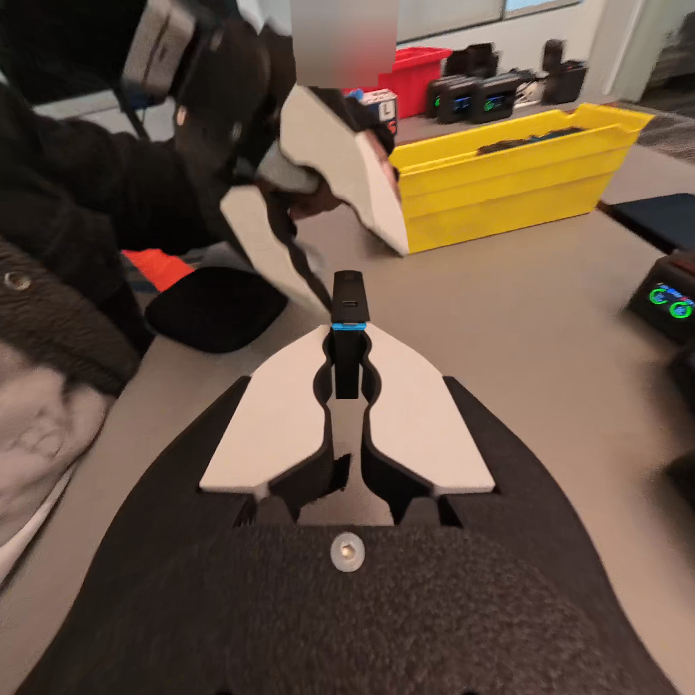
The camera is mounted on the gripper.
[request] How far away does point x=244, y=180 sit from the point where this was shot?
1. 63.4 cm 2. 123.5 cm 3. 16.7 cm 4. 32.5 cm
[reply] 3
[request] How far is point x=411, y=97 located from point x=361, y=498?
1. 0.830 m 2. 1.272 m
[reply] 1
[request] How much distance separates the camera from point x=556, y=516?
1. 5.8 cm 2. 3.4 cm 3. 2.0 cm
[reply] 1
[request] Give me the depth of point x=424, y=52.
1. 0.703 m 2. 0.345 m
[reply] 1
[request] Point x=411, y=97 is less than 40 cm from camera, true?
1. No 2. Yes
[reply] 1
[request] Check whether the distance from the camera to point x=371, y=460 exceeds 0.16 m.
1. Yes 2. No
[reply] 2
